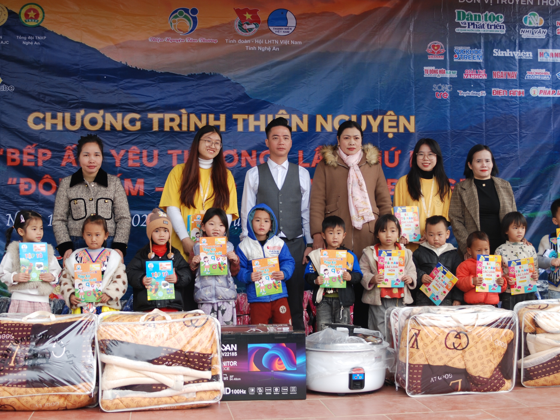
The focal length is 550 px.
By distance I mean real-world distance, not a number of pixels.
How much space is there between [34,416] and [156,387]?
0.64 meters

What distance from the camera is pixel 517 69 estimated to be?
5.95m

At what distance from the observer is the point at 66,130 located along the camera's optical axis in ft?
18.0

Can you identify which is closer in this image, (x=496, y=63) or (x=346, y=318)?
(x=346, y=318)

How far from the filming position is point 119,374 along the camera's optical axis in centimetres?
303

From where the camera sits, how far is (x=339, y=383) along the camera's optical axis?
11.0 ft

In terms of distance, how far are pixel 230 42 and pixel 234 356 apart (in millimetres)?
3522

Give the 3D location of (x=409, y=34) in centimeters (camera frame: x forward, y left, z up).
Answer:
(582, -136, 185)

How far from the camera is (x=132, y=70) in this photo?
5548 mm

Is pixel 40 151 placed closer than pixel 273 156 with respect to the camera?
No

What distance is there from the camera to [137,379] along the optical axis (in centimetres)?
303

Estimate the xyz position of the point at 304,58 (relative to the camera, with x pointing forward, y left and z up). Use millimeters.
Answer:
(5746, -254, 1572)

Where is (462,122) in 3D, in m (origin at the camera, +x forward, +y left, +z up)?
(5.87, -1.94, 0.93)

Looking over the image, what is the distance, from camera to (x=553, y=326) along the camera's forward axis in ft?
11.6

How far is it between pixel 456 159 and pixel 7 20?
15.5ft

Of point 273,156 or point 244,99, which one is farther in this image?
point 244,99

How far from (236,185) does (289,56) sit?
4.75 ft

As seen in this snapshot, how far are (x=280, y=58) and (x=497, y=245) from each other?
2.83 m

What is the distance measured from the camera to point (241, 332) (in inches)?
132

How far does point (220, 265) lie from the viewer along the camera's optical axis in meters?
3.92

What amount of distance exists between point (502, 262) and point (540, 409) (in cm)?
136
